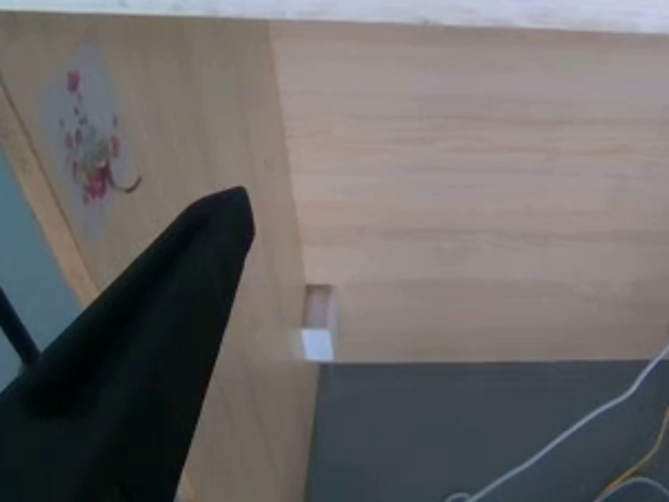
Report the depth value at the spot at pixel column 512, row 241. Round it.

102cm

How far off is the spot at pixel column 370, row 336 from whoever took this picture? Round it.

120cm

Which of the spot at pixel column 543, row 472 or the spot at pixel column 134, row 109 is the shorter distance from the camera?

the spot at pixel column 134, row 109

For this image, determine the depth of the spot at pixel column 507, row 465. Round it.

112cm

